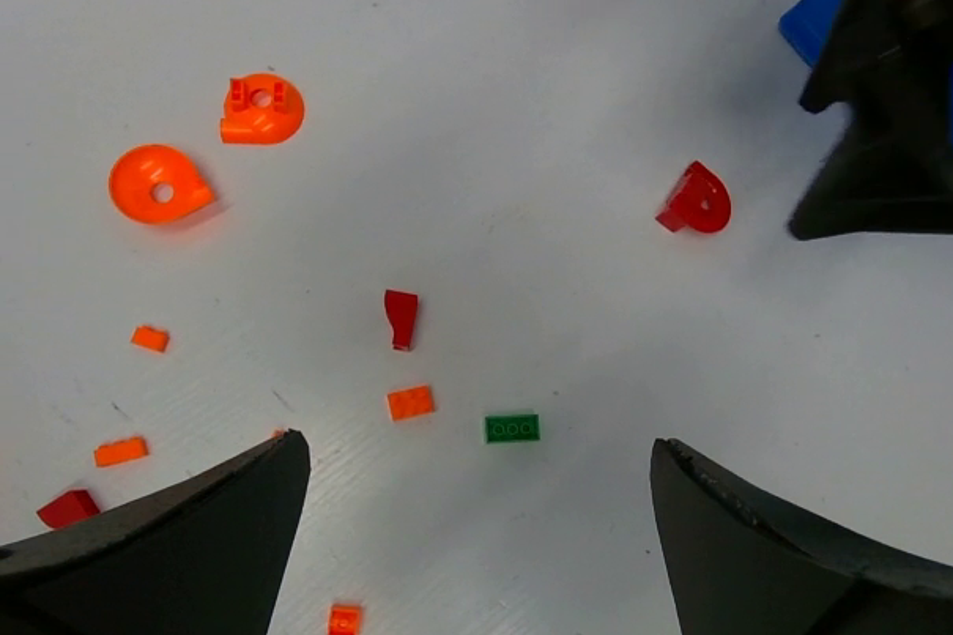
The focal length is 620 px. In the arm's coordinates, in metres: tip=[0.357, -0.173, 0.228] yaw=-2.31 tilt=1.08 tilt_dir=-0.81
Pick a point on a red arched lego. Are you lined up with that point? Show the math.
Red arched lego: pixel (698, 204)
Going straight down, the gripper lands at: (445, 473)
Gap right in the image ~ 0.157 m
Gap up in the image ~ 0.173 m
Image right, in the arm's axes = (cos(yaw), sin(yaw)) = (cos(-2.31), sin(-2.31)) = (-0.674, -0.739)
Image up, in the arm's axes = (-sin(yaw), cos(yaw)) = (0.739, -0.674)
Move = gap right * image right + gap up * image up = 0.157 * (-0.674, -0.739) + 0.173 * (0.739, -0.674) = (0.022, -0.233) m
New position = tip + move = (0.357, -0.173) + (0.022, -0.233) = (0.379, -0.406) m
Length of the move = sqrt(0.022**2 + (-0.233)**2) = 0.234 m
Lined up (within 0.02 m)? 0.234 >= 0.02, so no
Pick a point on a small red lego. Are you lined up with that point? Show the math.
Small red lego: pixel (400, 306)
Going straight down, the gripper lands at: (445, 473)
Gap right in the image ~ -0.029 m
Gap up in the image ~ 0.094 m
Image right, in the arm's axes = (cos(yaw), sin(yaw)) = (cos(-2.31), sin(-2.31)) = (-0.674, -0.739)
Image up, in the arm's axes = (-sin(yaw), cos(yaw)) = (0.739, -0.674)
Move = gap right * image right + gap up * image up = -0.029 * (-0.674, -0.739) + 0.094 * (0.739, -0.674) = (0.089, -0.042) m
New position = tip + move = (0.357, -0.173) + (0.089, -0.042) = (0.446, -0.215) m
Length of the move = sqrt(0.089**2 + (-0.042)**2) = 0.098 m
Lined up (within 0.02 m)? 0.098 >= 0.02, so no
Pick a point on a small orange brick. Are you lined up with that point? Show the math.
Small orange brick: pixel (117, 453)
Going straight down, the gripper lands at: (445, 473)
Gap right in the image ~ -0.179 m
Gap up in the image ~ 0.008 m
Image right, in the arm's axes = (cos(yaw), sin(yaw)) = (cos(-2.31), sin(-2.31)) = (-0.674, -0.739)
Image up, in the arm's axes = (-sin(yaw), cos(yaw)) = (0.739, -0.674)
Move = gap right * image right + gap up * image up = -0.179 * (-0.674, -0.739) + 0.008 * (0.739, -0.674) = (0.127, 0.127) m
New position = tip + move = (0.357, -0.173) + (0.127, 0.127) = (0.484, -0.046) m
Length of the move = sqrt(0.127**2 + 0.127**2) = 0.180 m
Lined up (within 0.02 m)? 0.180 >= 0.02, so no
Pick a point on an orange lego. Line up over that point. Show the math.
Orange lego: pixel (263, 106)
Going straight down, the gripper lands at: (445, 473)
Gap right in the image ~ -0.117 m
Gap up in the image ~ 0.219 m
Image right, in the arm's axes = (cos(yaw), sin(yaw)) = (cos(-2.31), sin(-2.31)) = (-0.674, -0.739)
Image up, in the arm's axes = (-sin(yaw), cos(yaw)) = (0.739, -0.674)
Move = gap right * image right + gap up * image up = -0.117 * (-0.674, -0.739) + 0.219 * (0.739, -0.674) = (0.241, -0.061) m
New position = tip + move = (0.357, -0.173) + (0.241, -0.061) = (0.598, -0.234) m
Length of the move = sqrt(0.241**2 + (-0.061)**2) = 0.249 m
Lined up before moving (within 0.02 m)? 0.249 >= 0.02, so no
